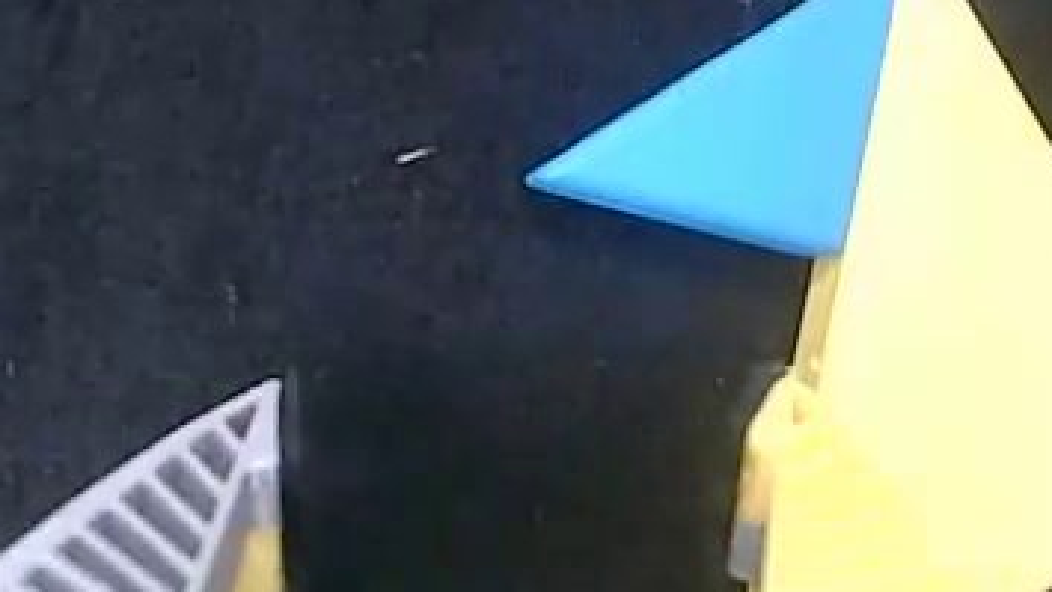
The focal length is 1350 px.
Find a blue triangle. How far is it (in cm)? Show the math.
Position in the image: (729, 129)
Edge pixels: (707, 63), (824, 253)
Size in the image = √((824 - 707)² + (253 - 63)²) = 223 px
Actual size ≈ 2.4 cm
Depth = focal length · actual size / size in the image = 1350 · 2.4 / 223 = 14.5 cm
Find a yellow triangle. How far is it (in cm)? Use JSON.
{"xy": [985, 296], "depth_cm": 15.1}
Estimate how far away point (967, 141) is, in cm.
15.2
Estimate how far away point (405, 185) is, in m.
0.145
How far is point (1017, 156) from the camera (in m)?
0.152
